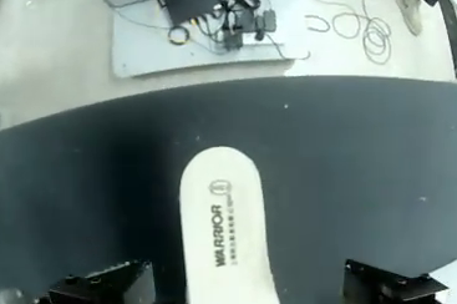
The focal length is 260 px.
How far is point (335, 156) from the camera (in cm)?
36.4
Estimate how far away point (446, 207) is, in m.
0.409
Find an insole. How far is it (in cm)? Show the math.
Pixel: (227, 257)
Edge pixels: (186, 276), (268, 262)
Size in the image = √((268 − 186)² + (276 − 262)²) = 83 px
Real size ≈ 6.8 cm
Distance = focal length × real size / size in the image = 260 × 6.8 / 83 = 21.3 cm
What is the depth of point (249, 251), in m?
0.208
